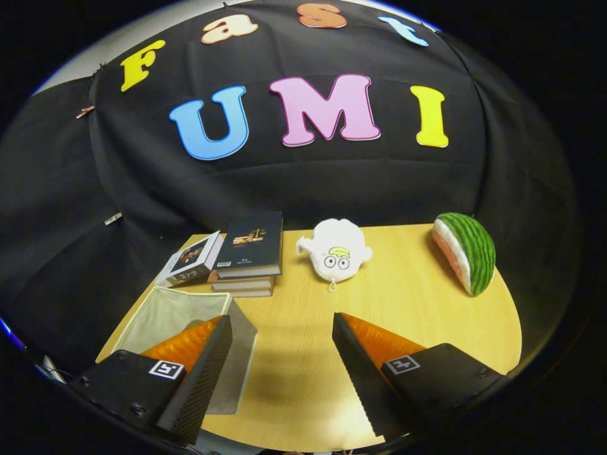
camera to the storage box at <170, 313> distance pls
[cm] Looks like 34.7 cm.
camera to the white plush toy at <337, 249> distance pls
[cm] Looks like 50.7 cm.
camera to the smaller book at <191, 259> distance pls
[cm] Looks like 55.1 cm.
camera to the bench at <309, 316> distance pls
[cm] Looks like 44.6 cm.
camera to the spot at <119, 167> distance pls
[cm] Looks like 70.3 cm.
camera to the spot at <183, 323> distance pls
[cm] Looks like 36.5 cm.
